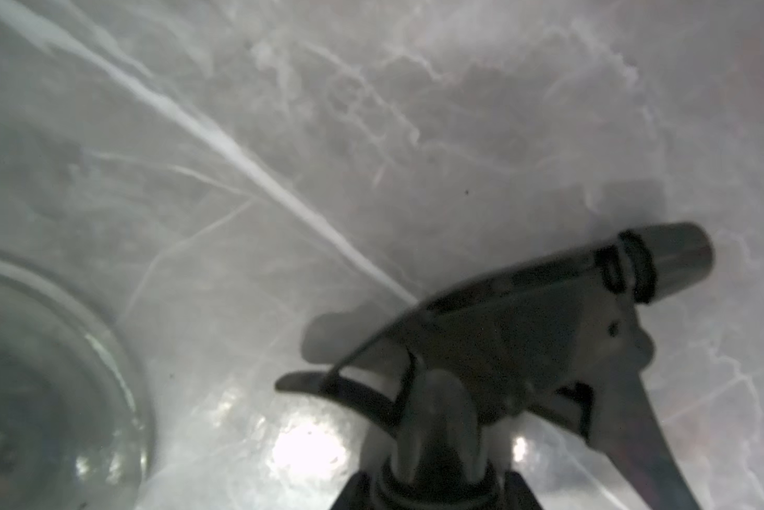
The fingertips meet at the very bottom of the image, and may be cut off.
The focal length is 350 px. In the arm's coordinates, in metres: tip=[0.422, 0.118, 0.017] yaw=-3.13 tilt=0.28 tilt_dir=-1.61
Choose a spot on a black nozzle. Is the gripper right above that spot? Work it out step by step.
Black nozzle: at (671, 254)
Where the gripper would land: (427, 494)
Offset right in the image: about 0.052 m
Offset up in the image: about 0.060 m
Image right, in the arm's axes = (cos(yaw), sin(yaw)) = (cos(-3.13), sin(-3.13)) = (-1.000, -0.012)
Image up, in the arm's axes = (-sin(yaw), cos(yaw)) = (0.012, -1.000)
Move = offset right * image right + offset up * image up = 0.052 * (-1.000, -0.012) + 0.060 * (0.012, -1.000) = (-0.051, -0.061) m
Goal = tip + move = (0.422, 0.118) + (-0.051, -0.061) = (0.371, 0.057) m
Distance to move = sqrt((-0.051)^2 + (-0.061)^2) = 0.080 m
Lined up (within 0.02 m)? 0.080 >= 0.02, so no
